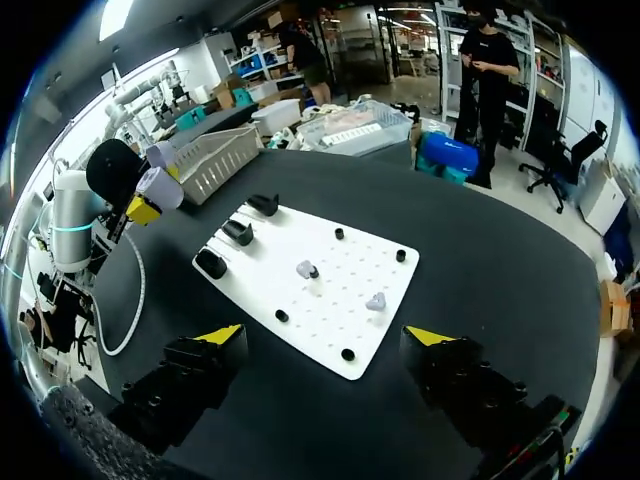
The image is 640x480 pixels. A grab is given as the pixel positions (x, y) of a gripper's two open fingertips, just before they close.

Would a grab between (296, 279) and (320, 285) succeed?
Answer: Yes

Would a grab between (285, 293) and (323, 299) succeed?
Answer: No

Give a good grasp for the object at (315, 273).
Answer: [[295, 275], [325, 279]]

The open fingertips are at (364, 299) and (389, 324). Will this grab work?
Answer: Yes

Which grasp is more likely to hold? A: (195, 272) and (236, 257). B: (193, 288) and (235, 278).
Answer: A

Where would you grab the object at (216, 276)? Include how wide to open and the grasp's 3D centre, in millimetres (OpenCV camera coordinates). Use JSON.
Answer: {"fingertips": [[203, 280], [224, 253]], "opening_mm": 50, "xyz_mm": [-156, 22, 270]}

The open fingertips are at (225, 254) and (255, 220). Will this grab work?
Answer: Yes

